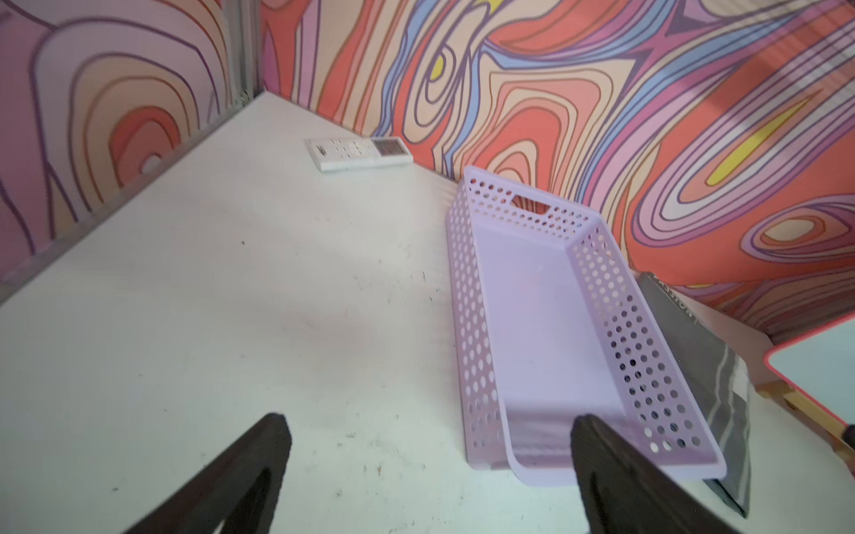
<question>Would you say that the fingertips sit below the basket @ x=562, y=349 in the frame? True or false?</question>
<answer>True.</answer>
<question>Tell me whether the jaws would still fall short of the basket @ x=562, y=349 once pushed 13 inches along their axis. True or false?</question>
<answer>false</answer>
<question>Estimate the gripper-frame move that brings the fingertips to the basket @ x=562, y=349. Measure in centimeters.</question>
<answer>Go 18.2 centimeters right, 19.2 centimeters down and 24.8 centimeters forward.</answer>
